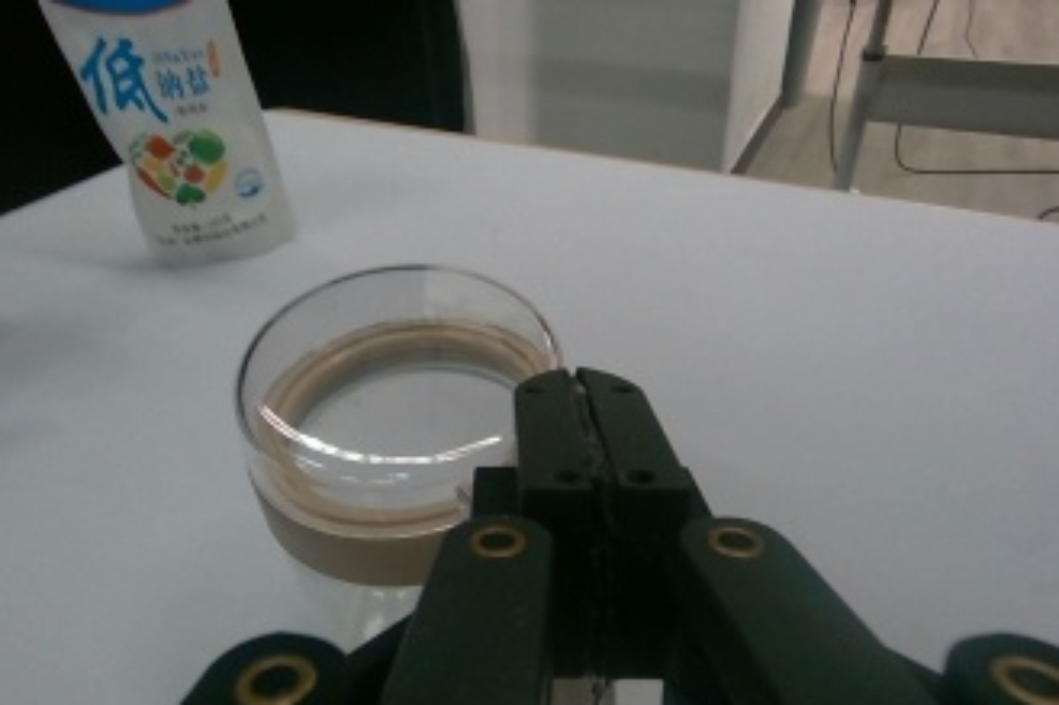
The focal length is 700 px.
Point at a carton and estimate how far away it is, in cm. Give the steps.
Position in the image: (178, 133)
Edges: (112, 140), (255, 92)
Span in pixels = √((255 - 112)² + (140 - 92)²) = 151 px
True span ≈ 8.2 cm
Depth = focal length · true span / span in pixels = 700 · 8.2 / 151 = 38.0 cm
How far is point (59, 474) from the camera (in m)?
0.30
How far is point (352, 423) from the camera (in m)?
0.18
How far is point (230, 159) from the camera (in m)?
0.40
